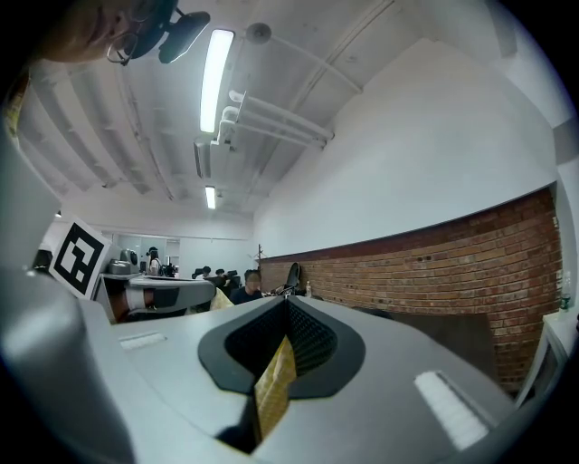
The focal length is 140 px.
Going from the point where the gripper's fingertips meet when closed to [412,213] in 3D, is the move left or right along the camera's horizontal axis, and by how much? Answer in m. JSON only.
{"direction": "right", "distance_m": 0.922}

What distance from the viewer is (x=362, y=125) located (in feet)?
3.777

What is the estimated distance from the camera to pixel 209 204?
3.330m

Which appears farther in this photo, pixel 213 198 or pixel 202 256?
pixel 202 256

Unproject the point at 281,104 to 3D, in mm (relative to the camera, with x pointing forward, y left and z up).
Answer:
(1475, 103, 1692)

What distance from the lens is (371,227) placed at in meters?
1.124

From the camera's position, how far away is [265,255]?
3563 mm

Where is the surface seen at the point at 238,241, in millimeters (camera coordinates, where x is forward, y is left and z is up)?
(4506, 1747, -417)

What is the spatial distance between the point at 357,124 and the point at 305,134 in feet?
2.108

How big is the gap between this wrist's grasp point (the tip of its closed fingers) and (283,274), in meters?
2.917

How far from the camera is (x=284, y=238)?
2.653 metres

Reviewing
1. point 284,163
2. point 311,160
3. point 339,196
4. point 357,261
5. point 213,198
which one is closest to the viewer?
point 357,261

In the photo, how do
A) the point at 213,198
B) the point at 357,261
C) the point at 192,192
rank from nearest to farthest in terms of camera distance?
the point at 357,261 → the point at 213,198 → the point at 192,192

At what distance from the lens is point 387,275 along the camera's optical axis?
105.0cm

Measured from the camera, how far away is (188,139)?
6.060 feet

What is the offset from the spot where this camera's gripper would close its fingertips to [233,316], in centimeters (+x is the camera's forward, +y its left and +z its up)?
(-3.3, 2.8, -0.1)

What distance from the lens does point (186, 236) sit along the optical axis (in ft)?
12.497

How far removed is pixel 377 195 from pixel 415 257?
2.022 ft

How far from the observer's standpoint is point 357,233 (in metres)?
1.251

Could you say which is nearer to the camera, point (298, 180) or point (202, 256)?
point (298, 180)

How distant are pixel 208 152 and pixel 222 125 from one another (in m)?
0.624

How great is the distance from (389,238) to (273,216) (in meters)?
2.530

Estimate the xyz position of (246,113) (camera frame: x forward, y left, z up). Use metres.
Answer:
(1.162, 0.455, 1.229)

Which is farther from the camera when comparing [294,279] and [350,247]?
[294,279]

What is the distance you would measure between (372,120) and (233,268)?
4.803 metres

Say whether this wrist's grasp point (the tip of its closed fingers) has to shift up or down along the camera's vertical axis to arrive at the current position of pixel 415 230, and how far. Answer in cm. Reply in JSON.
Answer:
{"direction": "up", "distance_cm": 4.4}

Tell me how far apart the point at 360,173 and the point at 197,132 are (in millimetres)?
2557
